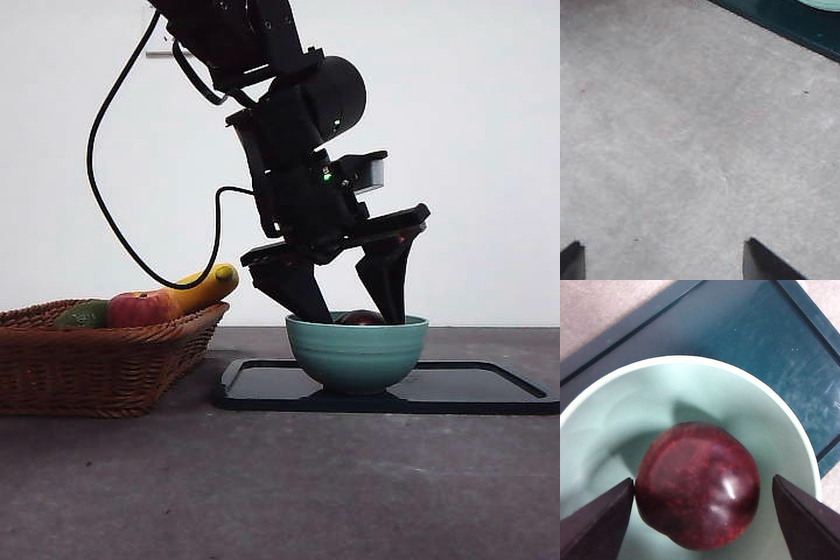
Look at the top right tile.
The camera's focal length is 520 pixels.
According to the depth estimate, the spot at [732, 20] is 37.5 cm from the camera.
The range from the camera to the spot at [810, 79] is 34.1 cm.
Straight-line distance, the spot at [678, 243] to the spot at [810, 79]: 13.5 cm.
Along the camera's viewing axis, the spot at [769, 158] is 32.7 cm out.
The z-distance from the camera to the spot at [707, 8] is 38.4 cm.
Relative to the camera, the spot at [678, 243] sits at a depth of 31.8 cm.
